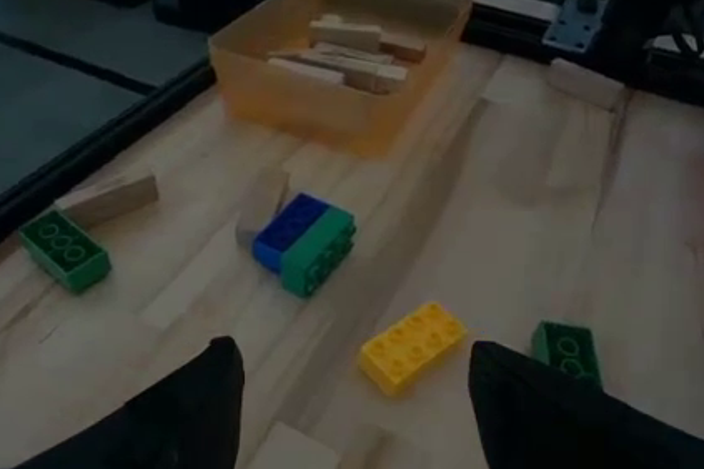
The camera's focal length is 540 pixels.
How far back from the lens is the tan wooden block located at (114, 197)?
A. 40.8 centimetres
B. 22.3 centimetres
A
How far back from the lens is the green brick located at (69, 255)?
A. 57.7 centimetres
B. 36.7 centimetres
B
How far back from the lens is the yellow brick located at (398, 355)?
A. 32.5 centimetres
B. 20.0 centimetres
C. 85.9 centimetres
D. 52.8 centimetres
A
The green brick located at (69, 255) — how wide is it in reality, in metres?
0.036 metres.
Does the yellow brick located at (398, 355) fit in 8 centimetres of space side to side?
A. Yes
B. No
A
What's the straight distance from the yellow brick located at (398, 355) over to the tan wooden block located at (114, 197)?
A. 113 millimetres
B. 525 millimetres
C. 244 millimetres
C
